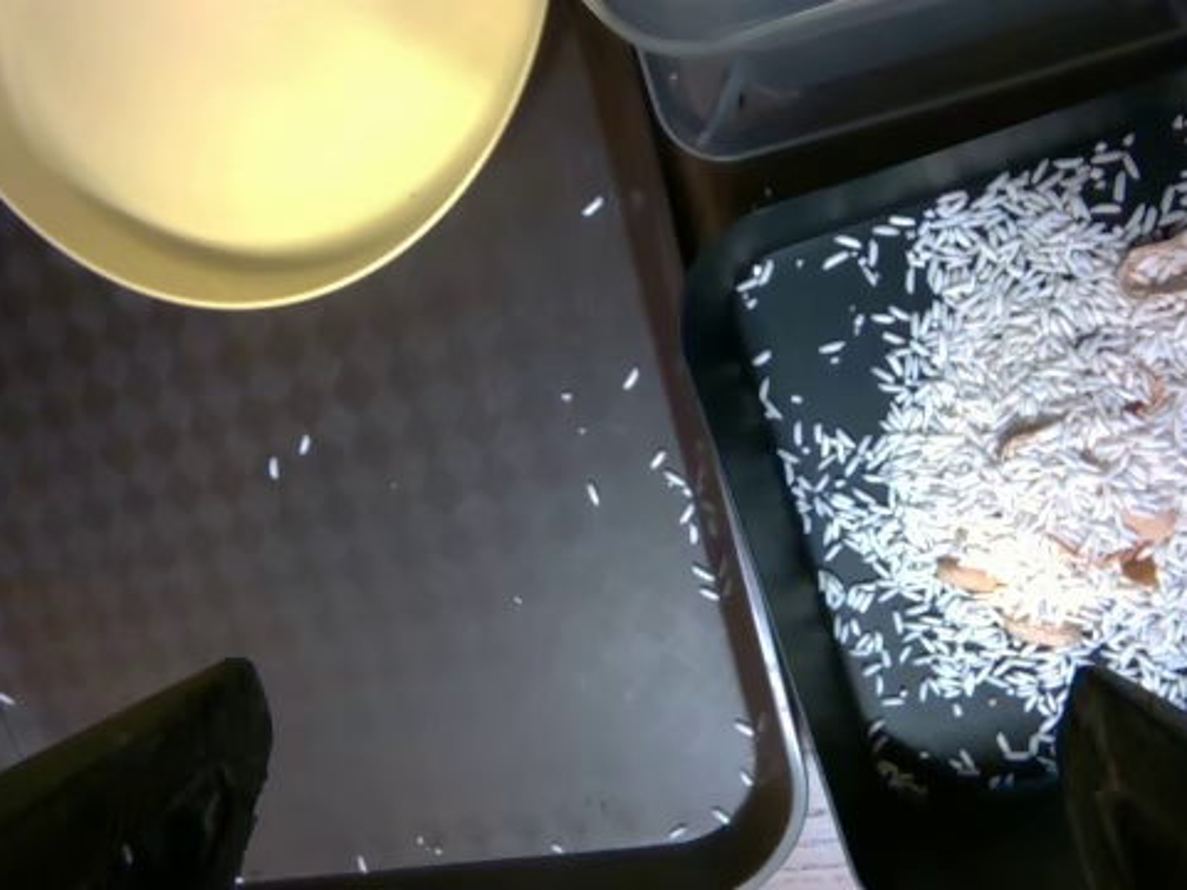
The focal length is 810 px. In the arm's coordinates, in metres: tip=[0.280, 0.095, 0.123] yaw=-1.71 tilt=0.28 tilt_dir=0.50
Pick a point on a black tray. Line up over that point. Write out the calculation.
Black tray: at (938, 841)
Where the gripper would land: (729, 488)
Offset right in the picture ≈ 0.061 m
Offset up in the picture ≈ -0.107 m
Picture right, in the arm's axes = (cos(yaw), sin(yaw)) = (cos(-1.71), sin(-1.71)) = (-0.139, -0.990)
Picture up, in the arm's axes = (-sin(yaw), cos(yaw)) = (0.990, -0.139)
Move = offset right × picture right + offset up × picture up = 0.061 × (-0.139, -0.990) + (-0.107) × (0.990, -0.139) = (-0.114, -0.046) m
Target = tip + move = (0.280, 0.095) + (-0.114, -0.046) = (0.166, 0.049) m
Distance to move = √((-0.114)² + (-0.046)²) = 0.123 m
Lined up before moving (within 0.02 m)? 0.123 ≥ 0.02, so no
